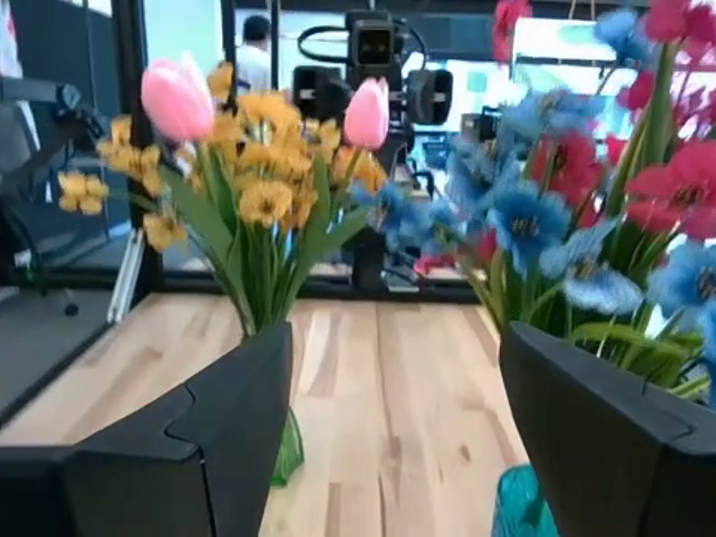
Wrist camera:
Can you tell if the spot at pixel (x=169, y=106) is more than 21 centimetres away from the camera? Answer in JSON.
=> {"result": true}
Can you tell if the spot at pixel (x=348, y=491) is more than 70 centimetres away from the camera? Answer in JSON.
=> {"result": false}
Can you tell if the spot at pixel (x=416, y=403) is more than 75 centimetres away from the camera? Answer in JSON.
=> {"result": false}
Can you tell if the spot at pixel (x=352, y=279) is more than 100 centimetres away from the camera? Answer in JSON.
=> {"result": false}
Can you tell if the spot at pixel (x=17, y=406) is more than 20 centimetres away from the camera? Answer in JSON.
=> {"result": true}
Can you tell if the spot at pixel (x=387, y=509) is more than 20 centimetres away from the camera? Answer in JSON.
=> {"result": true}
